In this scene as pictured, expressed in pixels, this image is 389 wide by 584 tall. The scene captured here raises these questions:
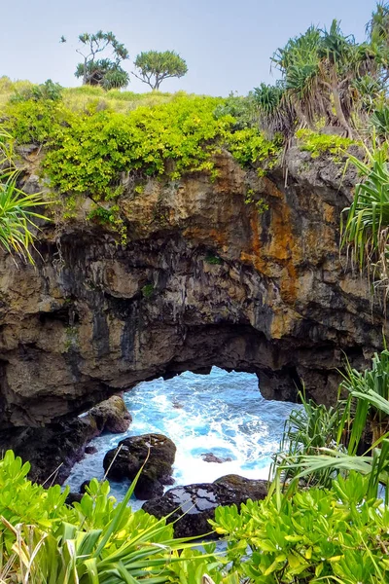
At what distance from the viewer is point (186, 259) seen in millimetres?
9875

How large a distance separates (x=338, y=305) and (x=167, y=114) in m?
4.95

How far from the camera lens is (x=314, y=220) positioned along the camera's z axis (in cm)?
834

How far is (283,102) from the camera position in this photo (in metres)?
8.19

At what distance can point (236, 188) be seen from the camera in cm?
888

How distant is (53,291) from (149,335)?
7.54 feet

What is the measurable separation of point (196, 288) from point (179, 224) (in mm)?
1516

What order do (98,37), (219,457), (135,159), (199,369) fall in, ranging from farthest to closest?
(98,37) → (219,457) → (199,369) → (135,159)

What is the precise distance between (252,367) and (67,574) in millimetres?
9989

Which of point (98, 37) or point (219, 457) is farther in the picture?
point (98, 37)

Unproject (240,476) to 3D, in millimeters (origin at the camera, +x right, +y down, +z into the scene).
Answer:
(1248, 4979, 12641)

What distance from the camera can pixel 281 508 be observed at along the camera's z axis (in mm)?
2564

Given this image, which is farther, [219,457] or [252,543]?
[219,457]

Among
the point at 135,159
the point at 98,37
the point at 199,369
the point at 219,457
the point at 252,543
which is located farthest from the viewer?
the point at 98,37

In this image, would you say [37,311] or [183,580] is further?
[37,311]

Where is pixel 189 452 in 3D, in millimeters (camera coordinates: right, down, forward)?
(-178, 5332, 15594)

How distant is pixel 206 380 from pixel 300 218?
15.9 meters

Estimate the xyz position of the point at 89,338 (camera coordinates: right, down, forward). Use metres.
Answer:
(-2.33, 1.03, 10.41)

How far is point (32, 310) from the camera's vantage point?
988 cm

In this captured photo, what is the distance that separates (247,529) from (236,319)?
7.70 m

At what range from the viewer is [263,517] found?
8.47 ft

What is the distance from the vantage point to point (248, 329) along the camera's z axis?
10.8 m

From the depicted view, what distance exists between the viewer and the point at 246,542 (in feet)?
8.26
